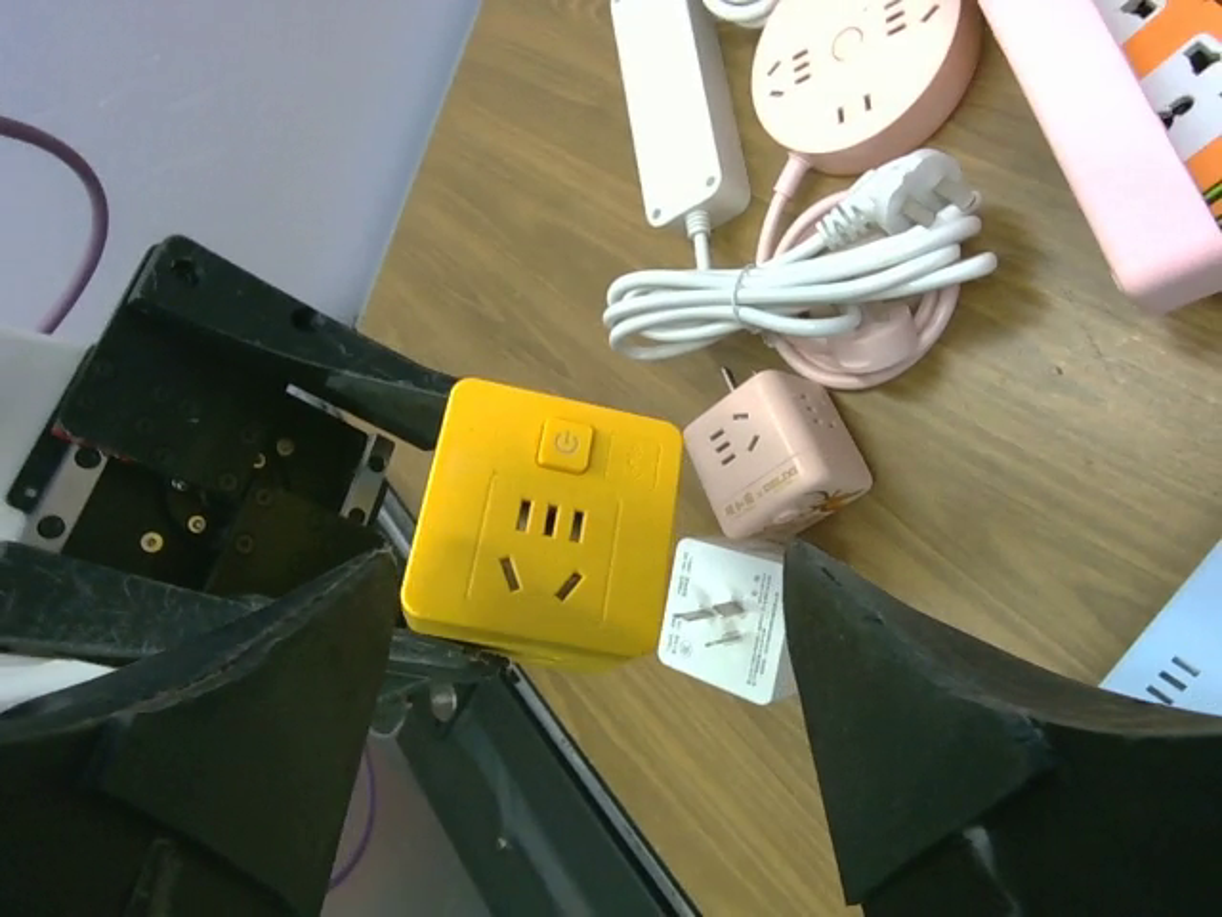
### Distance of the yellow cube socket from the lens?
roughly 171 millimeters

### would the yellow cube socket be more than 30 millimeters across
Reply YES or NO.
YES

